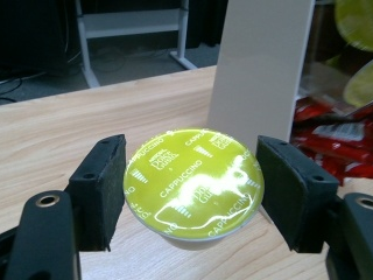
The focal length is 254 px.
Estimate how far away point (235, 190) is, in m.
0.082
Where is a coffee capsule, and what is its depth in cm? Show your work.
Position in the image: (195, 182)
Edge pixels: (122, 184), (264, 184)
Size in pixels = 264 - 122 = 142 px
Actual size ≈ 4.8 cm
Depth = focal length × actual size / size in pixels = 254 × 4.8 / 142 = 8.6 cm
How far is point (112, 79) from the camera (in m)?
1.706
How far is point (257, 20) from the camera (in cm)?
19.9
